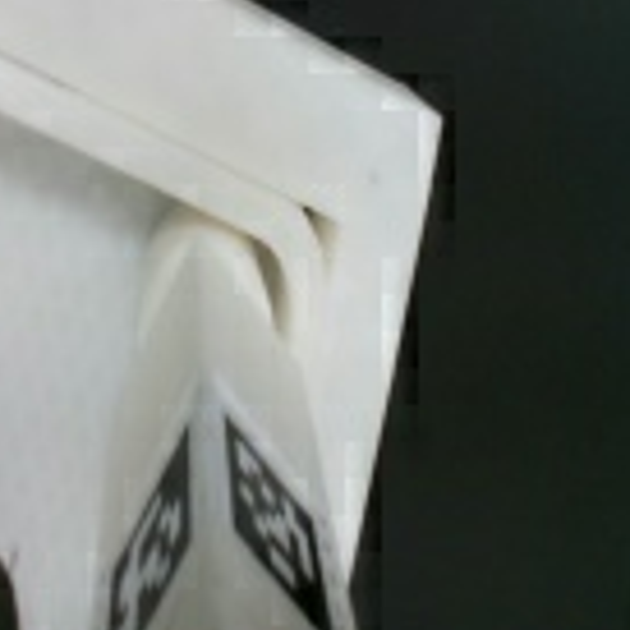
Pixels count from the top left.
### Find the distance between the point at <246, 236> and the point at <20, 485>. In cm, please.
Somewhere around 7.8cm.

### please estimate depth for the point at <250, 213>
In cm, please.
Its depth is about 17.2cm.

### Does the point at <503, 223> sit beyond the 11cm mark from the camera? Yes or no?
yes

